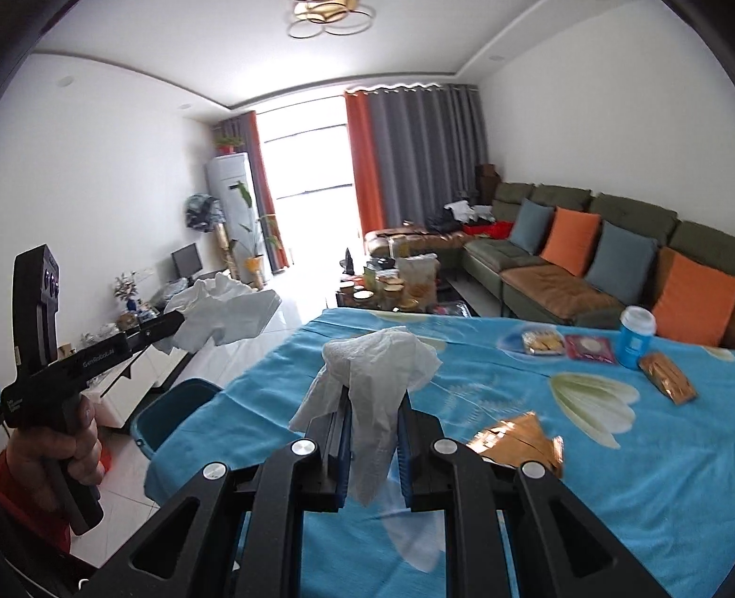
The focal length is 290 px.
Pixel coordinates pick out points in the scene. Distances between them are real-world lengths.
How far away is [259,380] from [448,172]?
3.812 m

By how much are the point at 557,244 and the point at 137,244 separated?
3.247 metres

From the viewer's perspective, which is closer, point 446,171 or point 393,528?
point 393,528

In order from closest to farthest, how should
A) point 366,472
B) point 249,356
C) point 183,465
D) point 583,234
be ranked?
point 366,472, point 183,465, point 583,234, point 249,356

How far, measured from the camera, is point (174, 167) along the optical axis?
240.5 centimetres

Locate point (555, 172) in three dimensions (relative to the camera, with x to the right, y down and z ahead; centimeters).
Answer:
(169.0, -119.9, 205.5)

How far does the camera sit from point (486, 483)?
0.054 m

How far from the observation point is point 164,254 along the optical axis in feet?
7.416

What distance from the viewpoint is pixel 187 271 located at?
2.526 meters

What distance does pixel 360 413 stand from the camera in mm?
97

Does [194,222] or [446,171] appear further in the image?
[446,171]

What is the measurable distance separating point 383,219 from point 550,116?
2.458 m

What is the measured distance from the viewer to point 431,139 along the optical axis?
3.358 meters

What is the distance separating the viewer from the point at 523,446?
197mm

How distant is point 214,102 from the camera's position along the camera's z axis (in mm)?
2458

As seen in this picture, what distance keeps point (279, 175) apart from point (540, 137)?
3270 mm

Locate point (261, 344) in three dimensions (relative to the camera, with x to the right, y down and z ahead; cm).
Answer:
(-81.2, 33.7, 210.4)

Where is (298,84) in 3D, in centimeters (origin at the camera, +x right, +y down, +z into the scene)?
(-82.7, -260.5, 272.7)

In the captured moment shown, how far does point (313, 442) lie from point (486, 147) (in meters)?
4.245

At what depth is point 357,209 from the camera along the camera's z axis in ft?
12.087

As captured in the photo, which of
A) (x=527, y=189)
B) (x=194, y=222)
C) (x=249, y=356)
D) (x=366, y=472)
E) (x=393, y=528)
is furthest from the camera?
(x=194, y=222)

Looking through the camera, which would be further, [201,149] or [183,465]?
[201,149]
